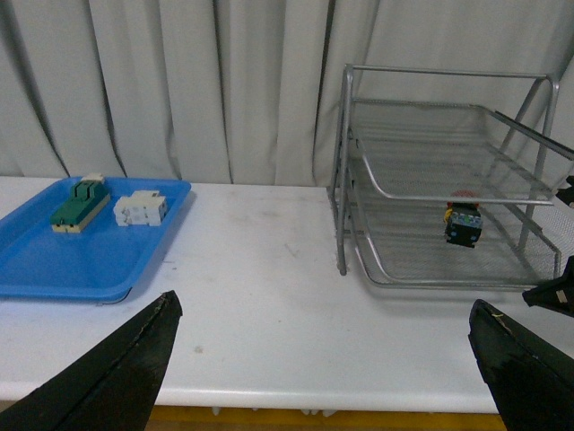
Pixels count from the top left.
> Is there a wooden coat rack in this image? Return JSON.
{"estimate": false}
> Find the rack. Give the pixel, then the depth in metres. Return JSON.
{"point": [345, 162], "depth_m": 0.519}
